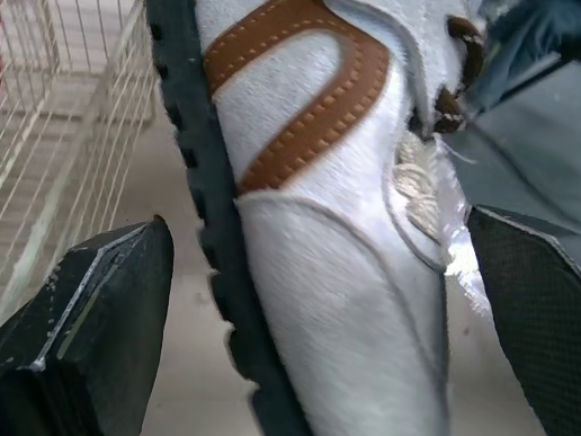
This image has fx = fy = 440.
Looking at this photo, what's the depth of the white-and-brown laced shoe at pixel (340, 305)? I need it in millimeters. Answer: Its depth is about 82 mm.
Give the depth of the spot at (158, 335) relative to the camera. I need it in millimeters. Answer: Estimated at 89 mm.
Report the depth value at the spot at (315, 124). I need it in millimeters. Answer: 89 mm or so.
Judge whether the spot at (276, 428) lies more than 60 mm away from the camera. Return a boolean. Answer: true
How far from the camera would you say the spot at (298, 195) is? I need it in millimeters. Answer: 85 mm.
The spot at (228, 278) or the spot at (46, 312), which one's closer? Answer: Going with the spot at (46, 312).
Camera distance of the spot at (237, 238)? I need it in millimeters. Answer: The camera is 89 mm from the spot at (237, 238).
